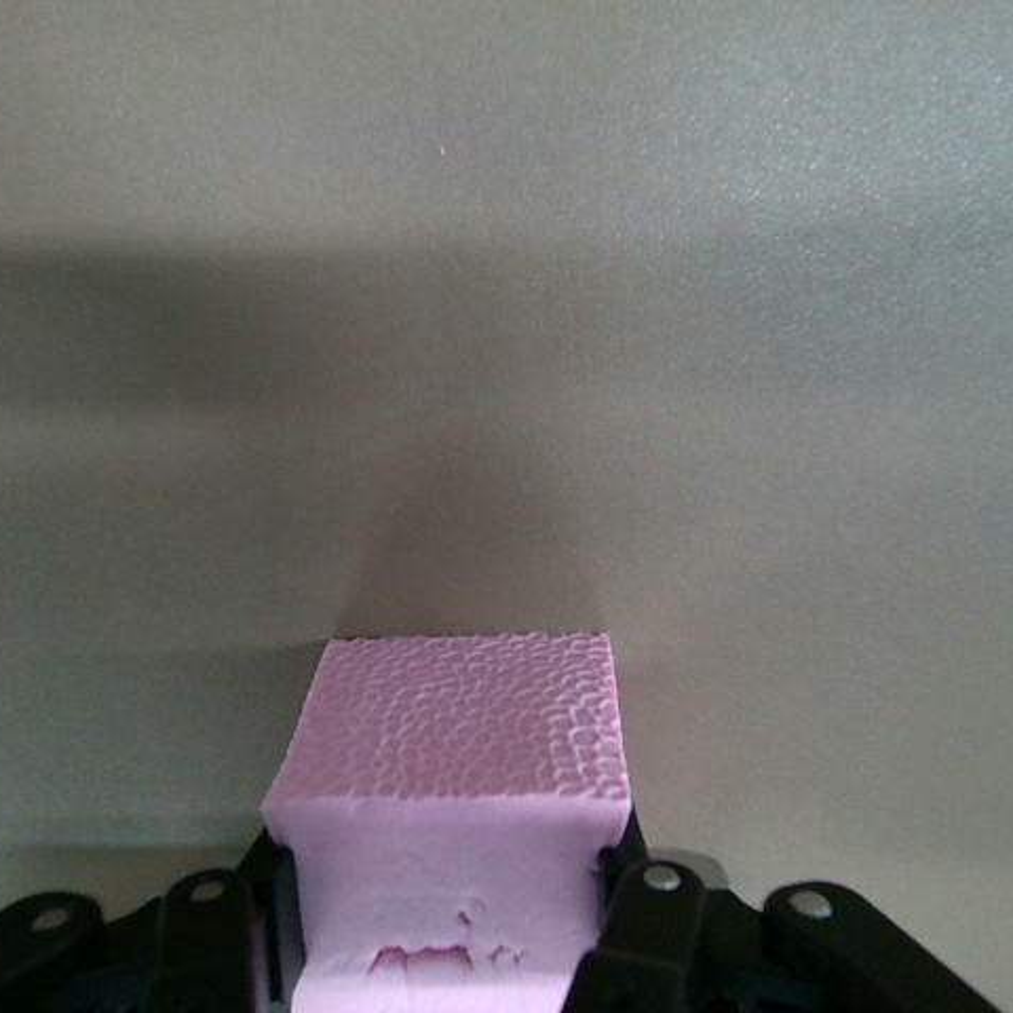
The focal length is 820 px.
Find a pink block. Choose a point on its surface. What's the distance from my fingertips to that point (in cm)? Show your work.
Where the fingertips would meet: pixel (460, 807), depth ≈ 16.4 cm
Pink block: pixel (450, 792), depth ≈ 12.6 cm
Ahead = object depth − fingertip depth = 12.6 − 16.4 = -3.8 cm
Right of the fingertips ≈ 0.1 cm
Down from the fingertips ≈ -1.6 cm
Distance = √(ahead² + right² + down²) = √((-3.8)² + 0.1² + (-1.6)²) = 4.1 cm
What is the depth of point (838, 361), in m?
0.156
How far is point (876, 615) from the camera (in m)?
0.172
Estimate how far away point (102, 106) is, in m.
0.146
